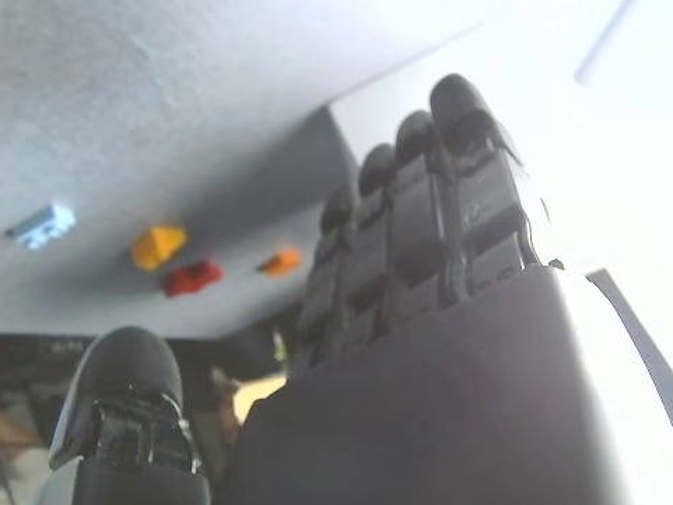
I'm checking: the surface at (77, 49) further than 40cm from the camera? -> No.
What distance is the surface at (31, 30) from the camera at, in cm? Digits only. -> 17.3
I'm trying to tell which is farther from the camera, the surface at (494, 51) or the surface at (23, 58). -> surface at (494, 51)
